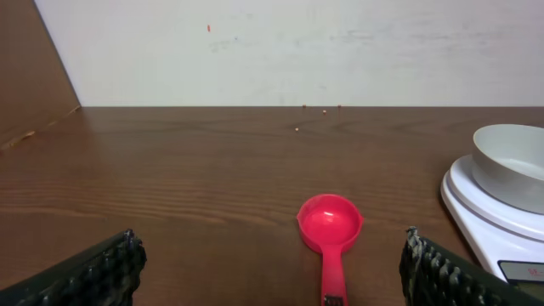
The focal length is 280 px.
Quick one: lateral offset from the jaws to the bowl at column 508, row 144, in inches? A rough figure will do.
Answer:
11 in right, roughly.
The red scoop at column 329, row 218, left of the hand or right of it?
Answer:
Hmm, right.
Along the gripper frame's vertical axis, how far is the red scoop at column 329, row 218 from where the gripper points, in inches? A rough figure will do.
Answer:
Shift 5 in down.
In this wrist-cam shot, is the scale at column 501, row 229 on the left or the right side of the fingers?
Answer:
Right.
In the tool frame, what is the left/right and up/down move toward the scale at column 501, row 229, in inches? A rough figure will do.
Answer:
Move the gripper 9 in right and 4 in down.
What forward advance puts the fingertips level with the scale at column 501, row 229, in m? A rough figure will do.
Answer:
Still 0.14 m.
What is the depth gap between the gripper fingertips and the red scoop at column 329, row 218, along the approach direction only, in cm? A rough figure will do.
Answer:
Something like 17 cm.
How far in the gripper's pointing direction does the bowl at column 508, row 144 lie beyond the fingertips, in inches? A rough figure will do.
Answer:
Estimated 9 in.
